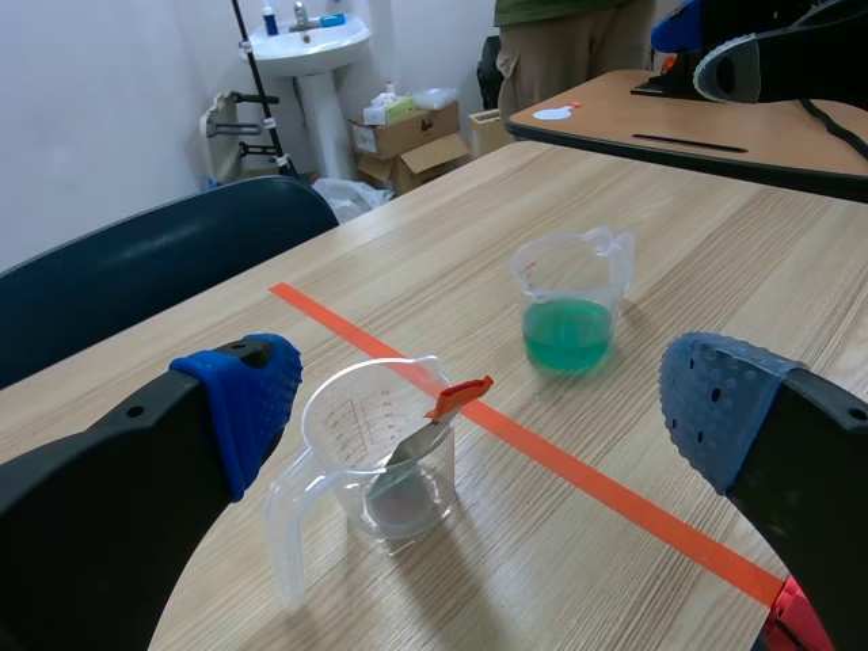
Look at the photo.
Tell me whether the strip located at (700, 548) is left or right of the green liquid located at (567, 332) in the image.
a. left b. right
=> b. right
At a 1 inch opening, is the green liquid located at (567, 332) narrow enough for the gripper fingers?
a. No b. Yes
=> a. No
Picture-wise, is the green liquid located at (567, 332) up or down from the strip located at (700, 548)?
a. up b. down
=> a. up
